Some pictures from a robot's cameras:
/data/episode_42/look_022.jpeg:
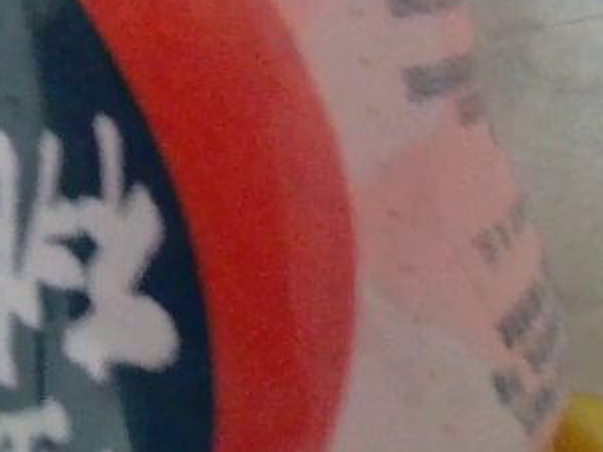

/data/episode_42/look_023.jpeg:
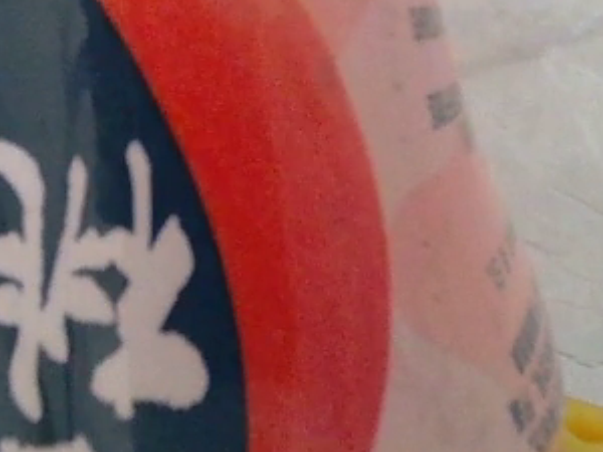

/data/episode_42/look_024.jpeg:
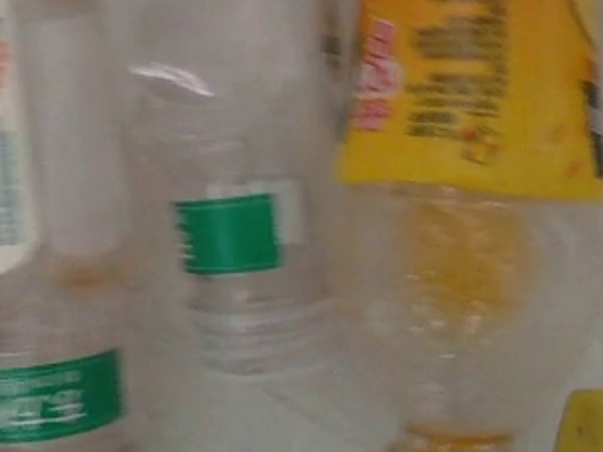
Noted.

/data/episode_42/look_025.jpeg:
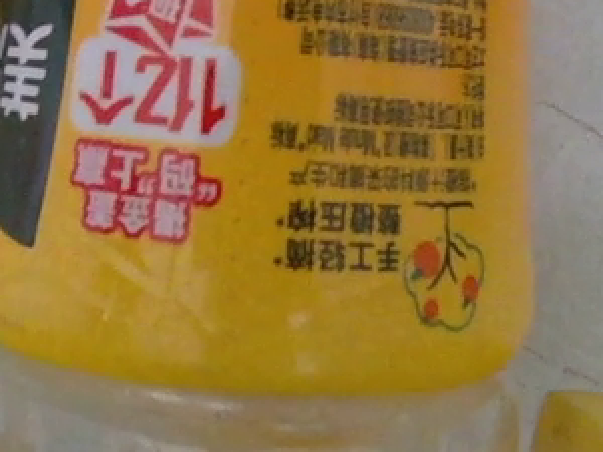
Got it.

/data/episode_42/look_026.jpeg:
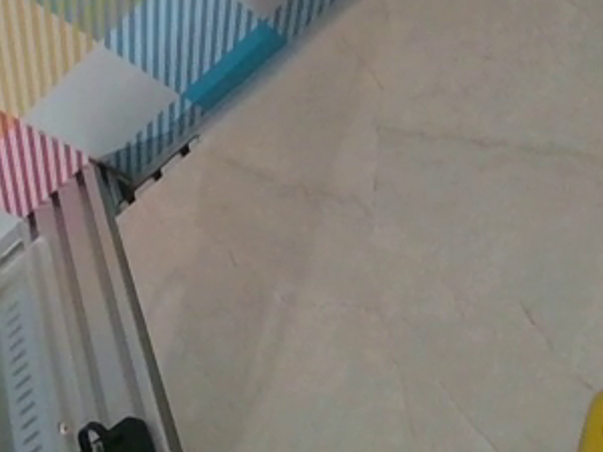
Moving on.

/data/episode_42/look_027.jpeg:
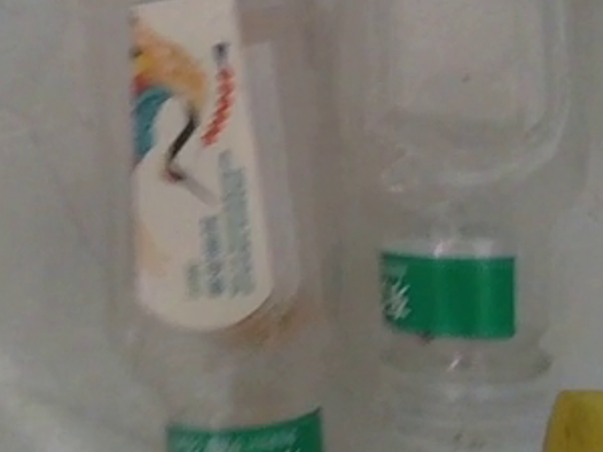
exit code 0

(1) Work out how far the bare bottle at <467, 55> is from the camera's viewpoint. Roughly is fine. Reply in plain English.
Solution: Its depth is about 175 mm.
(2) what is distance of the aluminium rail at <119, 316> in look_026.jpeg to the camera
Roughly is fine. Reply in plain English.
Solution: The aluminium rail at <119, 316> in look_026.jpeg sits about 542 mm away.
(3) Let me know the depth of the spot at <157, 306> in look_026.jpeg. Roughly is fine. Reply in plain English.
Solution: Somewhere near 524 mm.
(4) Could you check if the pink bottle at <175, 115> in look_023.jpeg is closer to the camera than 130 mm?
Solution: Yes.
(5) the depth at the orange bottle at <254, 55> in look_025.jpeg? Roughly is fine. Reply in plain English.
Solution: Close to 60 mm.
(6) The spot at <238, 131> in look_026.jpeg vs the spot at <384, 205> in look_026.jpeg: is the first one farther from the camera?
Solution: Yes.
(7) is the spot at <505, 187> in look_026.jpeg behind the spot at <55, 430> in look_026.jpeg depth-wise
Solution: No.
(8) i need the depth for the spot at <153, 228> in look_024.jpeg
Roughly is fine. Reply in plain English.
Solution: Approximately 241 mm.
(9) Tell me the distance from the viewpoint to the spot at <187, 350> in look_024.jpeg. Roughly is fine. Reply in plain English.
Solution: 241 mm from the camera.
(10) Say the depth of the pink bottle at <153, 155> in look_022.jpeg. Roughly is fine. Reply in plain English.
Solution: Estimated at 51 mm.
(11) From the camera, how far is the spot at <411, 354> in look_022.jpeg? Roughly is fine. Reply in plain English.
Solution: 60 mm, roughly.
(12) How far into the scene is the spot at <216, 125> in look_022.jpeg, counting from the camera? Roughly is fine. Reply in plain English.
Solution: About 52 mm from the camera.
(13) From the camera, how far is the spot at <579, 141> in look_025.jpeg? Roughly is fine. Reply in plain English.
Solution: Its depth is about 118 mm.
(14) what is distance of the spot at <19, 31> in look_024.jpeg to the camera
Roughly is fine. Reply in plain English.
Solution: 186 mm.
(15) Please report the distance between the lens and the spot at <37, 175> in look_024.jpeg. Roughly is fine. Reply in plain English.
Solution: I'd say 187 mm.
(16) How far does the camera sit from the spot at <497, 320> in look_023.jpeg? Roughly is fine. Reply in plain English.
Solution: I'd say 67 mm.
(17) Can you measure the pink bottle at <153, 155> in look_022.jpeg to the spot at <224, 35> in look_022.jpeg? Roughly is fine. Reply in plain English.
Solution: Roughly 9 mm in a straight line.
